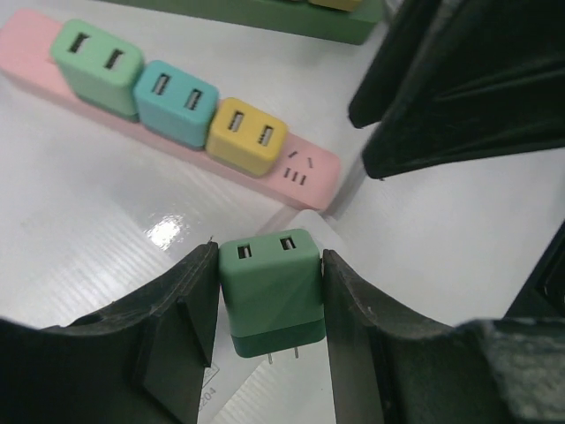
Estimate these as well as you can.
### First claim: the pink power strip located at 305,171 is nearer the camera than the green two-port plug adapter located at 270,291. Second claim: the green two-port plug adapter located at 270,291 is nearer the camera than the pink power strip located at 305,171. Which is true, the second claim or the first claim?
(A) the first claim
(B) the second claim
(B) the second claim

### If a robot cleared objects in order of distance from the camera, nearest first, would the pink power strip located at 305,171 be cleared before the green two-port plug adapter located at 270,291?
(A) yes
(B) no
(B) no

